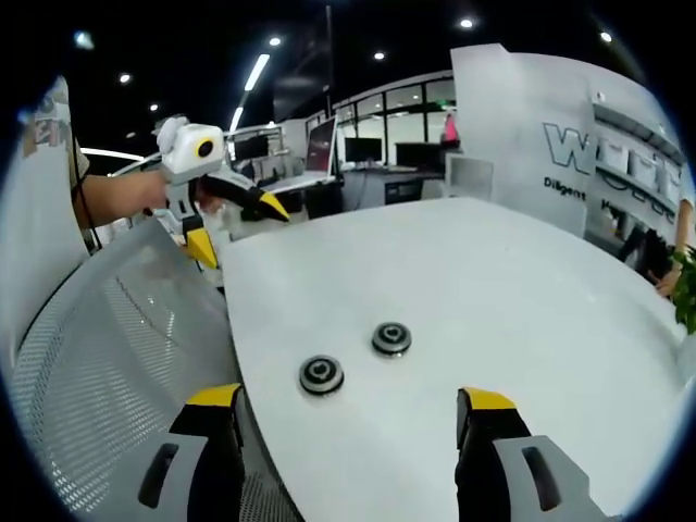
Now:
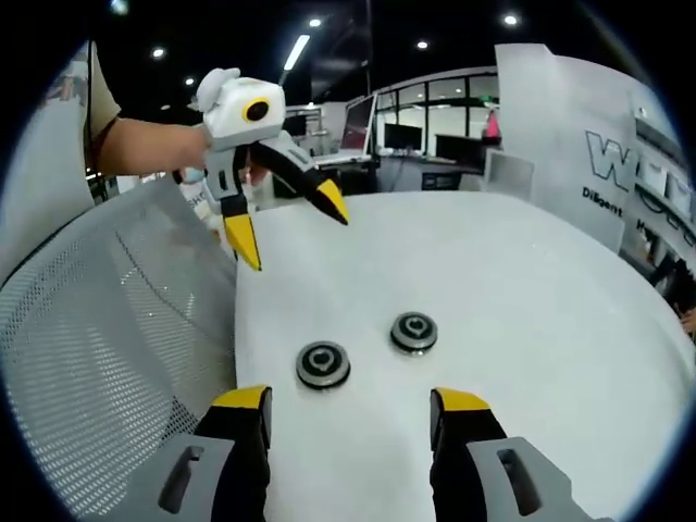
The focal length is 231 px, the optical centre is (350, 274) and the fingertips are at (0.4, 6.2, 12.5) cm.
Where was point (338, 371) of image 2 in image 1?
[334, 378]
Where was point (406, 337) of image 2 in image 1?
[385, 343]
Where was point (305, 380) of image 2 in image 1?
[307, 388]
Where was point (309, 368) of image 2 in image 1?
[310, 377]
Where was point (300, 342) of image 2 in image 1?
[300, 358]
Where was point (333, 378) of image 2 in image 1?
[331, 384]
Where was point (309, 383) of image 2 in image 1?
[311, 390]
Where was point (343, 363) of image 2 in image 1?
[337, 371]
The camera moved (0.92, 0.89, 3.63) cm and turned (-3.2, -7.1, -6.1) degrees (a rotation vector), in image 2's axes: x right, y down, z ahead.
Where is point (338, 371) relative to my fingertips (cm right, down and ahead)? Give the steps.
Same point in image 1: (334, 378)
Lens distortion: too large to triangulate
Depth ≈ 16.4 cm
Right of the camera ≈ -0.9 cm
Down from the camera ≈ 7.3 cm
From the fingertips = (right, down, depth) - fingertips = (-0.9, 7.3, 16.4) - (0.4, 6.2, 12.5) = (-1.3, 1.1, 3.9) cm
Between the fingers? no
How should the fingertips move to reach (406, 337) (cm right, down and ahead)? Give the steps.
Same point in image 1: (385, 343)
Lens distortion: small
Corrected for the turn = (385, 343) rotated by (3.2, 7.1, 6.1) degrees = (407, 336)
Disparity in x = 407 - 406 = 1 px, too small to triangulate
Depth ≈ 19.0 cm
Right of the camera ≈ 4.8 cm
Down from the camera ≈ 5.4 cm
From the fingertips = (right, down, depth) - fingertips = (4.8, 5.4, 19.0) - (0.4, 6.2, 12.5) = (4.4, -0.8, 6.5) cm
Between the fingers? no
